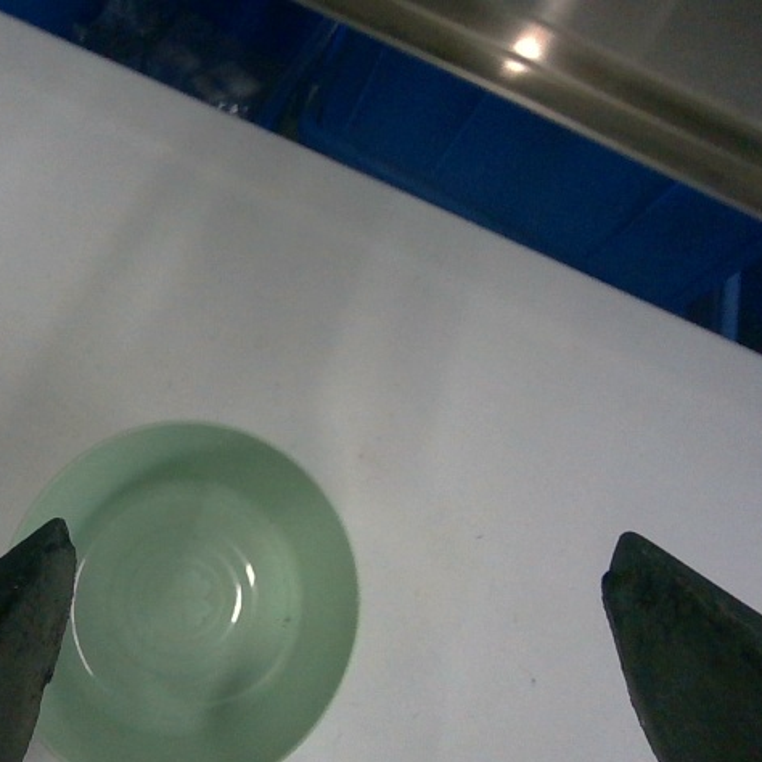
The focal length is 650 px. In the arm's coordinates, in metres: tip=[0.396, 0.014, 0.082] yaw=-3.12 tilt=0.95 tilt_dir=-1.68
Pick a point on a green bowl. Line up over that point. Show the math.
Green bowl: at (193, 587)
Going straight down, the gripper lands at: (236, 628)
Gap right in the picture ≈ -0.017 m
Gap up in the picture ≈ 0.014 m
Picture right, in the arm's axes = (cos(yaw), sin(yaw)) = (cos(-3.12), sin(-3.12)) = (-1.000, -0.022)
Picture up, in the arm's axes = (-sin(yaw), cos(yaw)) = (0.022, -1.000)
Move = gap right * picture right + gap up * picture up = -0.017 * (-1.000, -0.022) + 0.014 * (0.022, -1.000) = (0.017, -0.014) m
Goal = tip + move = (0.396, 0.014) + (0.017, -0.014) = (0.413, 0.000) m
Length of the move = sqrt(0.017^2 + (-0.014)^2) = 0.022 m
Lined up to begin with (within 0.02 m)? 0.022 >= 0.02, so no
